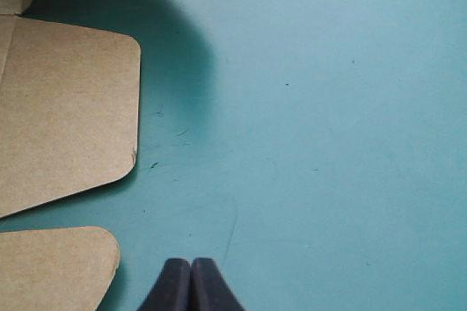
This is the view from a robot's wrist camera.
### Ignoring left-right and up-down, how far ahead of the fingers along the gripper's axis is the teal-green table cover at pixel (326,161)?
16.0cm

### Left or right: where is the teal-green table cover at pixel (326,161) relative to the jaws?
right

